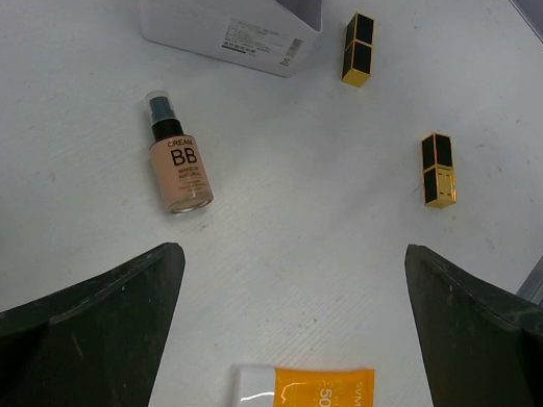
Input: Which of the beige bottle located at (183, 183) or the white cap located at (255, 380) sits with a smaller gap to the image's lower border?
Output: the white cap
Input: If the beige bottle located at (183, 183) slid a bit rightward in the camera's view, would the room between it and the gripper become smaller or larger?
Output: smaller
